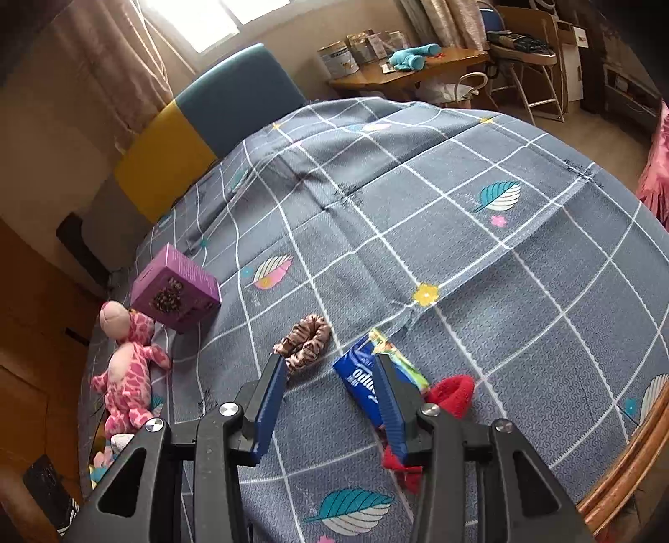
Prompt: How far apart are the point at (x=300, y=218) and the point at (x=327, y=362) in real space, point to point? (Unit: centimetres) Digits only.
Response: 24.2

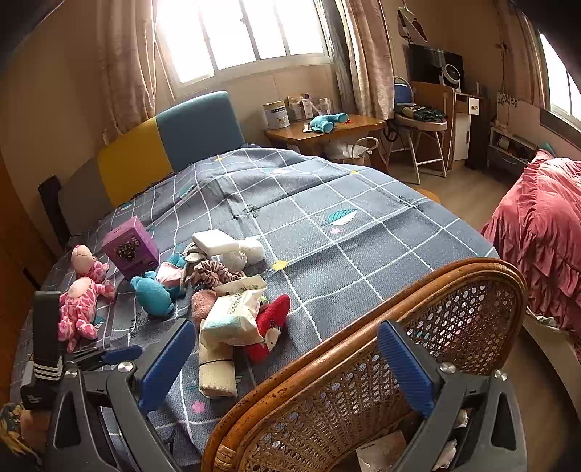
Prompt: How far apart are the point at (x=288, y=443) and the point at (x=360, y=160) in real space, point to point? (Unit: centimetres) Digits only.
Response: 115.1

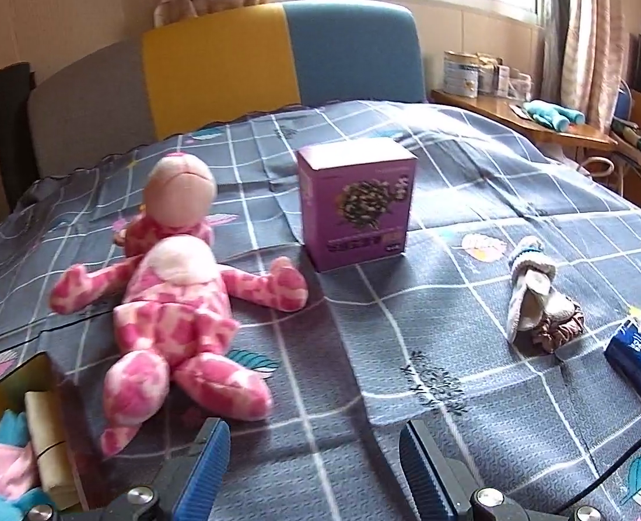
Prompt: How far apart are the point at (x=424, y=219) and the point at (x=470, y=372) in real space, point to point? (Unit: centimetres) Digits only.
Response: 23.8

